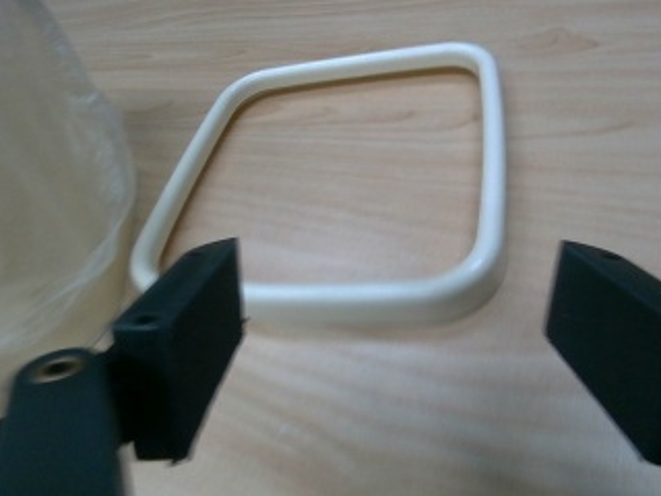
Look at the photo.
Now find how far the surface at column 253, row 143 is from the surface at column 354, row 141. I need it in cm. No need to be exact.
6 cm.

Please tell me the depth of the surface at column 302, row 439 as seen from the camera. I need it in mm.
146 mm.

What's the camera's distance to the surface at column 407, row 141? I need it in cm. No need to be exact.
22 cm.

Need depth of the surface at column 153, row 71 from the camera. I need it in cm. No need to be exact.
35 cm.

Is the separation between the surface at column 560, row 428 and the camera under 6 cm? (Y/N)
N.

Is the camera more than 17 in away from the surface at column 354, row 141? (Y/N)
N.

